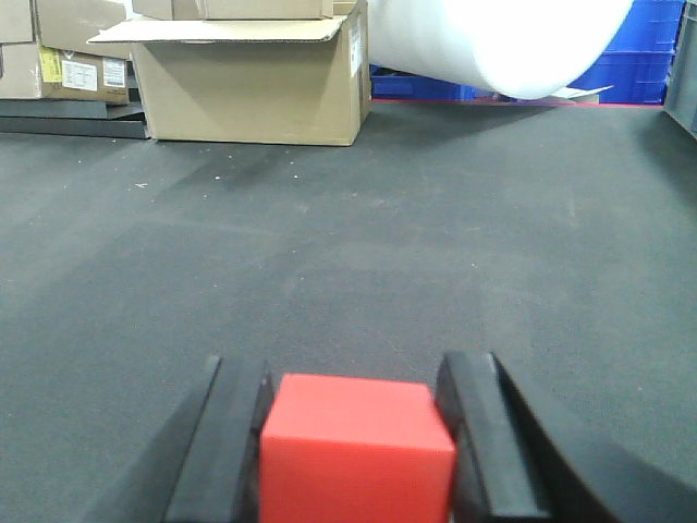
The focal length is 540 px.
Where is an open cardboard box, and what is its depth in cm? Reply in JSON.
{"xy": [252, 92], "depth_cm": 106.8}
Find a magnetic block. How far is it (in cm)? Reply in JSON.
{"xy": [358, 447], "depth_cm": 8.8}
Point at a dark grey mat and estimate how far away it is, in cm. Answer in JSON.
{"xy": [436, 241], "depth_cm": 72.4}
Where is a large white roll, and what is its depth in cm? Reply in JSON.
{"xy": [512, 37], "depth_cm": 102.4}
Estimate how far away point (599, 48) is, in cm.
118.2
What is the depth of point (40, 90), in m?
1.186
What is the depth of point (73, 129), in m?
1.236
